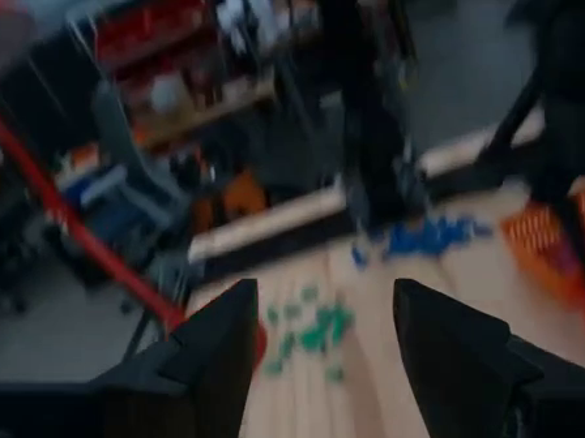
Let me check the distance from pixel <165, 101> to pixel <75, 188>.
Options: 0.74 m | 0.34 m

0.74 m

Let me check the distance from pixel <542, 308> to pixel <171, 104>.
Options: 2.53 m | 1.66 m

2.53 m

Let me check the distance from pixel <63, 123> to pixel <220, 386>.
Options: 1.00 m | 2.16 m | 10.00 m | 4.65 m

4.65 m

